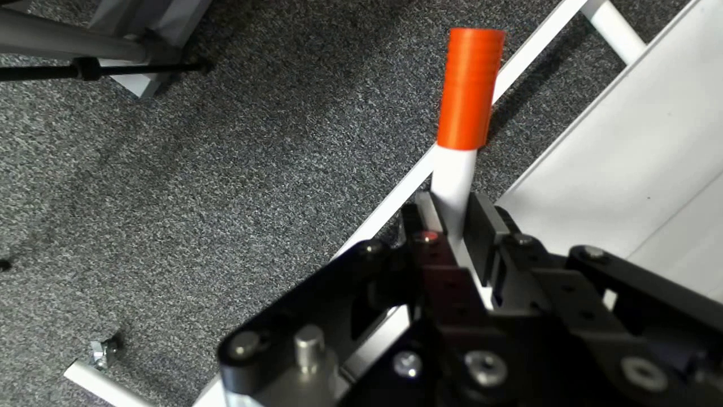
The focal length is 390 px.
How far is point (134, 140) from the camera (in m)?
0.84
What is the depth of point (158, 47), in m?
0.72
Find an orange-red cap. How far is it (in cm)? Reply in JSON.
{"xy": [475, 44], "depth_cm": 14.2}
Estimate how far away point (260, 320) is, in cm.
9.5
